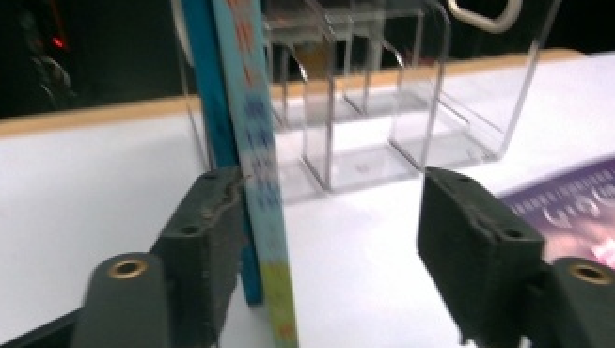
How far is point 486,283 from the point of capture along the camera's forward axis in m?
0.07

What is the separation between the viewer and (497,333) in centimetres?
7.7

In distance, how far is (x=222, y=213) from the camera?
0.08 m

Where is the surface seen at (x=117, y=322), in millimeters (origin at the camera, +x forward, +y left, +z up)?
(54, 26, -20)

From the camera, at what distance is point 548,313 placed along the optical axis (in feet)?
0.22

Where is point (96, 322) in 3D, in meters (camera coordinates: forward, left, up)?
(0.054, 0.029, -0.020)

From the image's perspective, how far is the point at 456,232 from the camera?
0.09m

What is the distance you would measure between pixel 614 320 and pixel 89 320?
0.07 metres

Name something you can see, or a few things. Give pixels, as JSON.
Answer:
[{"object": "picture book", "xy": [256, 138]}]

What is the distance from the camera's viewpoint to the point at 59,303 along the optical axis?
0.24 metres

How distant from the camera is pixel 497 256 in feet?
0.24

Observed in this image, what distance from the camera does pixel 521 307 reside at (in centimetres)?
7.5
